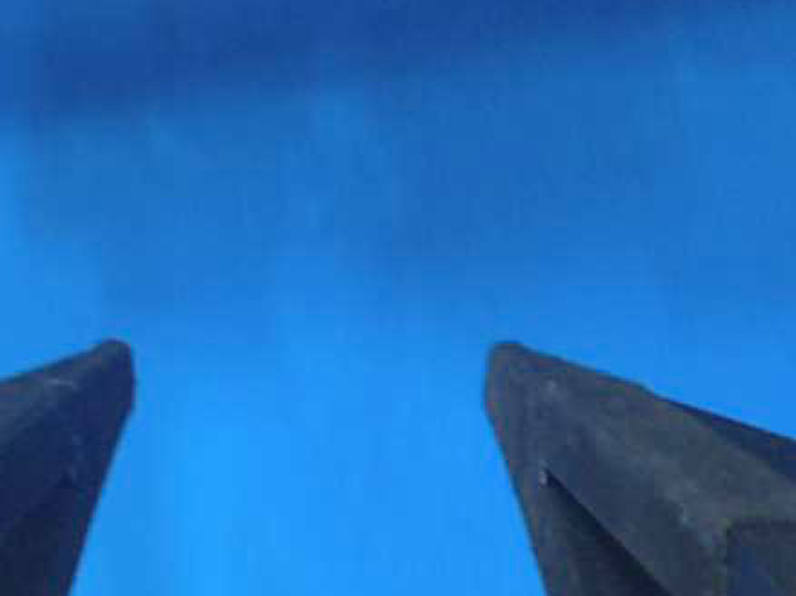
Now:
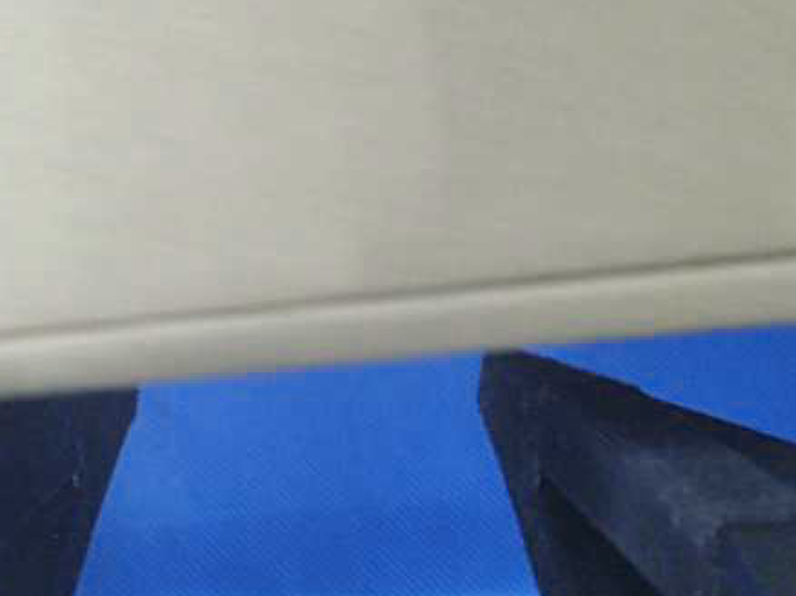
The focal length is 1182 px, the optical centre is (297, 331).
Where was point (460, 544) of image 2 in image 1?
[583, 33]
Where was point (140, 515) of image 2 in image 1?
[162, 9]
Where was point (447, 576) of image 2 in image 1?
[567, 78]
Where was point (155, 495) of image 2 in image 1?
out of view
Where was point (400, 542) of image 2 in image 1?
[504, 34]
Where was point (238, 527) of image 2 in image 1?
[291, 22]
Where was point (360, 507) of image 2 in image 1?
out of view
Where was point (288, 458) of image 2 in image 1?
out of view
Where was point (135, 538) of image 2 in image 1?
[157, 42]
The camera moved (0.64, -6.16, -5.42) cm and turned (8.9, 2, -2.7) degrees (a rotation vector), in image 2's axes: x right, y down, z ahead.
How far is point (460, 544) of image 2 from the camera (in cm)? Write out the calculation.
In image 1: (583, 33)
Lens distortion: small
With the camera's turn undone = (583, 33) rotated by (-8.9, -2, 2.7) degrees = (542, 236)
Shift in y = 236 - 544 = -308 px
Pixels from centre = 236 - 331 = -95 px
Depth = (focal length * move down - pixels from centre * move ahead) / shift = (1182 * (-6.16) - (-95) * (-5.42)) / (-308) = (-7281.12 - 514.9) / (-308) = -7796.02 / (-308) = 25.3 cm
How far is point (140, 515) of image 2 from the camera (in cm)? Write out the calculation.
In image 1: (162, 9)
Lens distortion: small
With the camera's turn undone = (162, 9) rotated by (-8.9, -2, 2.7) degrees = (135, 192)
Shift in y = 192 - 515 = -323 px
Pixels from centre = 192 - 331 = -139 px
Depth = (focal length * move down - pixels from centre * move ahead) / shift = (1182 * (-6.16) - (-139) * (-5.42)) / (-323) = (-7281.12 - 753.38) / (-323) = -8034.5 / (-323) = 24.9 cm
